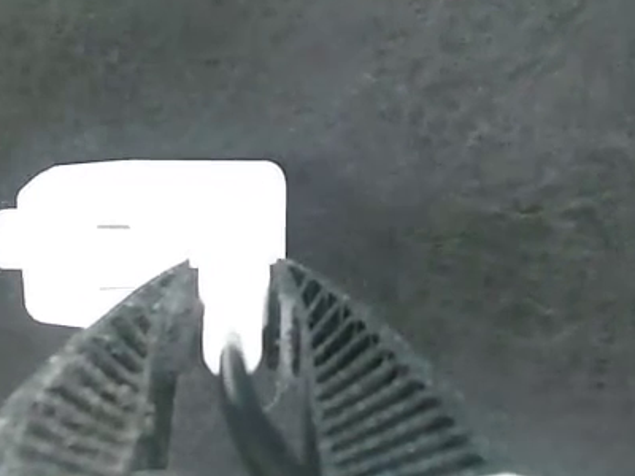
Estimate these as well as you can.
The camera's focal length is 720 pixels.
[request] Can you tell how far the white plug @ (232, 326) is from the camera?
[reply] ~125mm
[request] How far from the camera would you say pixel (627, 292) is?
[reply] ~156mm
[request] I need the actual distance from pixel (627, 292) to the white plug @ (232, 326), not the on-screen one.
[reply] ~85mm
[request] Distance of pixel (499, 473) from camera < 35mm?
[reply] no
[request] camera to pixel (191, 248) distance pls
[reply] ~128mm
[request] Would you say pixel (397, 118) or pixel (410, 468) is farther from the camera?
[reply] pixel (397, 118)
